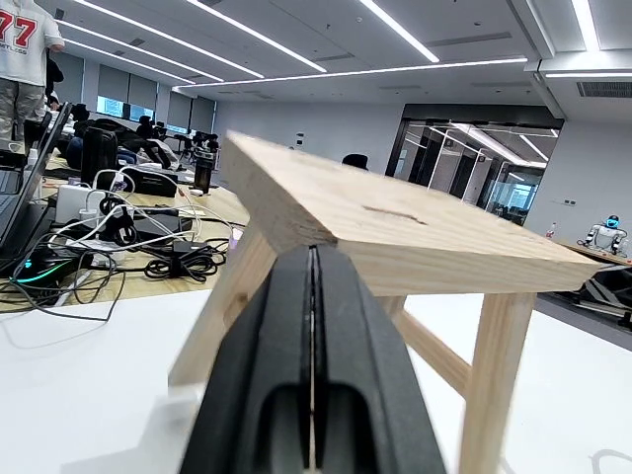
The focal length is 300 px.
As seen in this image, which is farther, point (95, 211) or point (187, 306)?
point (95, 211)

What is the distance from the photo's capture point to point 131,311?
0.416 meters

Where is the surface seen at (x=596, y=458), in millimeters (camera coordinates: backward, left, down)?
(-351, -340, 258)

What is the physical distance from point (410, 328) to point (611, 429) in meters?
0.415

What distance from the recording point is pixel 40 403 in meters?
0.257

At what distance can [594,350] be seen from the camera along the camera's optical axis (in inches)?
27.41

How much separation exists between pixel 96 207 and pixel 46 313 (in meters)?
0.327

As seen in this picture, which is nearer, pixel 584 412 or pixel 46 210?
pixel 584 412

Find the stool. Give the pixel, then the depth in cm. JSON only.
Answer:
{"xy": [395, 237], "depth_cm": 12.0}

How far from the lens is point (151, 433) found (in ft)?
0.849

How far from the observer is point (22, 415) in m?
0.242

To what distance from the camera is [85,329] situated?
36.0 cm

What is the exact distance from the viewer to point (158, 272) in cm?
55.0

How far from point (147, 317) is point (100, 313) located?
5.7 cm

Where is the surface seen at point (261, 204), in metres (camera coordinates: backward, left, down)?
(-0.146, 0.026, -0.019)

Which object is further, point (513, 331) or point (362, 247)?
point (513, 331)

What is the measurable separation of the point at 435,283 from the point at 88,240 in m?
0.640

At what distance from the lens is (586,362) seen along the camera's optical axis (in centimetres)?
60.9
